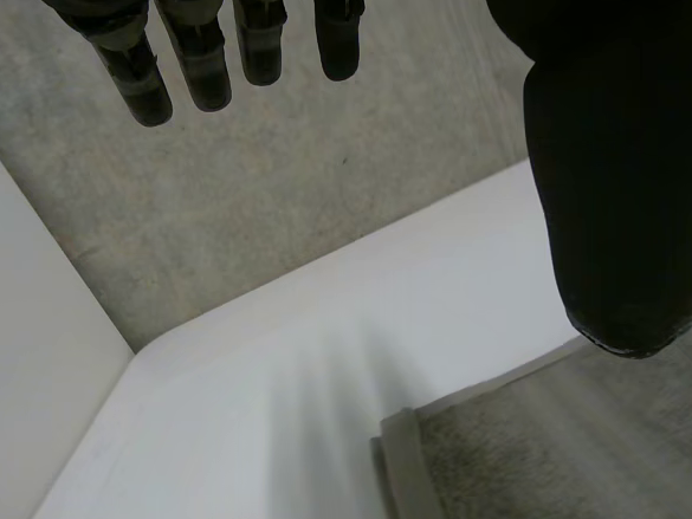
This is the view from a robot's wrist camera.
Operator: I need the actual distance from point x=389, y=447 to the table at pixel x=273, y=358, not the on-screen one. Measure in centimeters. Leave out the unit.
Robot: 17.9
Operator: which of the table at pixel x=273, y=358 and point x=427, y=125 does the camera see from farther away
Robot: point x=427, y=125
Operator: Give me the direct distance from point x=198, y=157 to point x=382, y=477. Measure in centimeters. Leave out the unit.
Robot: 45.0
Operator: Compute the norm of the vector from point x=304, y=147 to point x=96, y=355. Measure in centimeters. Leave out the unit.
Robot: 34.3
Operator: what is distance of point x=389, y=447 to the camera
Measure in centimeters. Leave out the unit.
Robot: 25.3
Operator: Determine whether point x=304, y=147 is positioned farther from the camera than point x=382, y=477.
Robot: Yes
